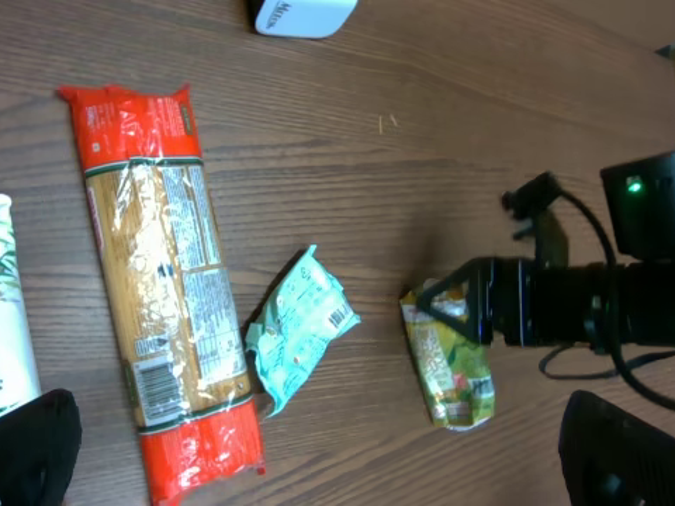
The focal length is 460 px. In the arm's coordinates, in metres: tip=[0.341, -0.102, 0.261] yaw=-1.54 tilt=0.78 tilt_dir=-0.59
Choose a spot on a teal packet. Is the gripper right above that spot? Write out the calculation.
Teal packet: pixel (305, 316)
Going straight down, the gripper lands at: (125, 350)
Offset right in the image ≈ 0.136 m
Offset up in the image ≈ 0.026 m
Image right, in the arm's axes = (cos(yaw), sin(yaw)) = (cos(-1.54), sin(-1.54)) = (0.031, -1.000)
Image up, in the arm's axes = (-sin(yaw), cos(yaw)) = (1.000, 0.031)
Move = offset right * image right + offset up * image up = 0.136 * (0.031, -1.000) + 0.026 * (1.000, 0.031) = (0.030, -0.135) m
New position = tip + move = (0.341, -0.102) + (0.030, -0.135) = (0.371, -0.237) m
Distance to move = sqrt(0.030^2 + (-0.135)^2) = 0.138 m
Lined up (within 0.02 m)? 0.138 >= 0.02, so no
